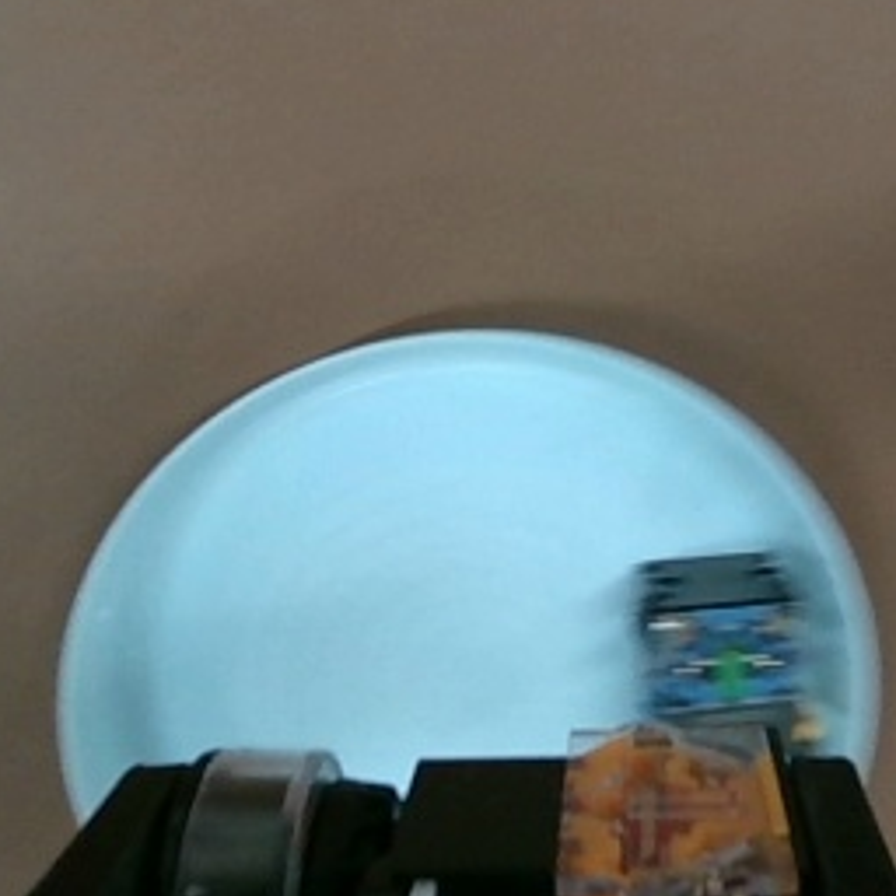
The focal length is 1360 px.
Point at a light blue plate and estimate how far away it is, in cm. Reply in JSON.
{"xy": [376, 568], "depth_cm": 31.6}
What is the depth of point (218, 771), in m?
0.144
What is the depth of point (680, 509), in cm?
31.9
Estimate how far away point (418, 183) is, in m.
0.302
